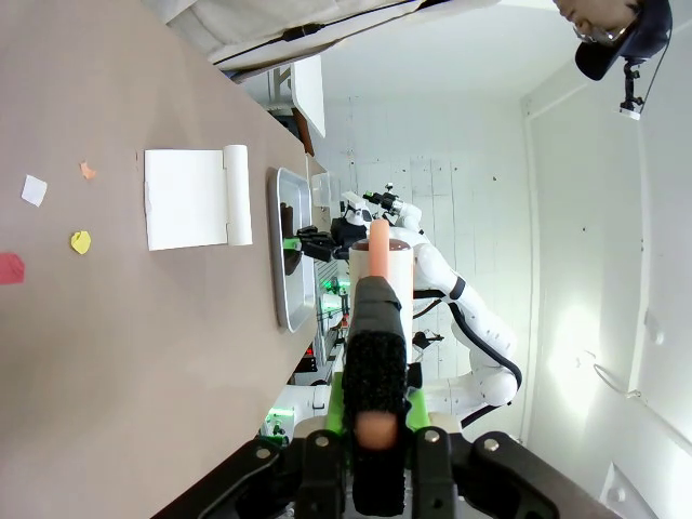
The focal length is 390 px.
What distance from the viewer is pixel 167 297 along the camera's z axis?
0.391m

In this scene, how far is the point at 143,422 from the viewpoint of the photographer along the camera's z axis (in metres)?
0.319

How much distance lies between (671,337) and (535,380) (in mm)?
2213

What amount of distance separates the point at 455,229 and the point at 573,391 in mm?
1941

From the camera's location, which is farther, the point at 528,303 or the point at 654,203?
the point at 528,303

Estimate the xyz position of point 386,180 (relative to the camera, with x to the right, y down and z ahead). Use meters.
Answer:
(0.417, -0.866, 3.910)

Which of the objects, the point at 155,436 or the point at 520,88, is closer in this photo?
the point at 155,436

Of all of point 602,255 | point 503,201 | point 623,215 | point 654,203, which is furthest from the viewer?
point 503,201

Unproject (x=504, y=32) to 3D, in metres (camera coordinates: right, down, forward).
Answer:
(1.135, -1.659, 2.302)

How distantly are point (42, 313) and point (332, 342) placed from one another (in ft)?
7.998

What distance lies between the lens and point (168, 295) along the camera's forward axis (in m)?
0.391

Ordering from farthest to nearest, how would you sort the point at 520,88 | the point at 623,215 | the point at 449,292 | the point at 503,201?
1. the point at 503,201
2. the point at 520,88
3. the point at 623,215
4. the point at 449,292

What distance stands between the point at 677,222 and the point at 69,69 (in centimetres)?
242.5

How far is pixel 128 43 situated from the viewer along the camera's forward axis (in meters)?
0.302

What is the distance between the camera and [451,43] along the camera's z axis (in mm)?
2611

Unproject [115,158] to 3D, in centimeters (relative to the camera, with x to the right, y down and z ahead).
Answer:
(-20.7, -9.6, 30.2)

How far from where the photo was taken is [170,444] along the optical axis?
358mm

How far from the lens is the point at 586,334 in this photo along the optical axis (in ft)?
8.752

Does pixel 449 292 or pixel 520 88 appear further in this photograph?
pixel 520 88

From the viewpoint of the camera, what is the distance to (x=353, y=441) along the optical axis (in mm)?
104

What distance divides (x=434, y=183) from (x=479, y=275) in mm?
1038

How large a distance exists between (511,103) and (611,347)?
101.54 inches

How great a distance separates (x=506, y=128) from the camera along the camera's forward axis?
359.7cm
